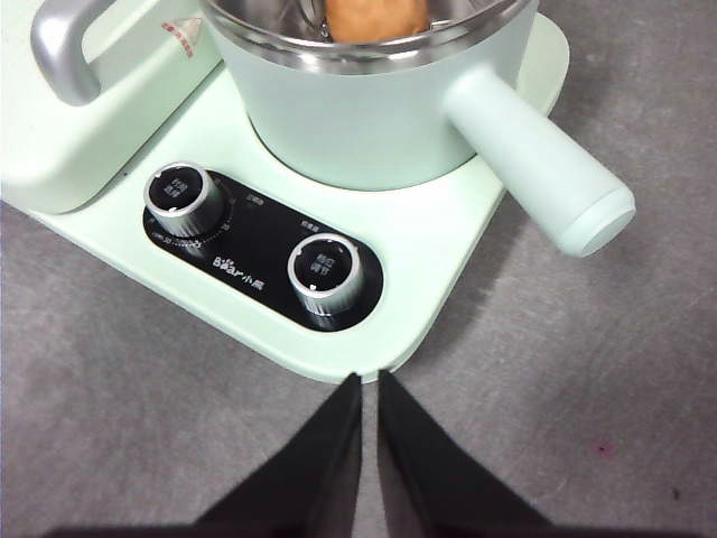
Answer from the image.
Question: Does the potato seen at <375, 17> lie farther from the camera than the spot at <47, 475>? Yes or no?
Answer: No

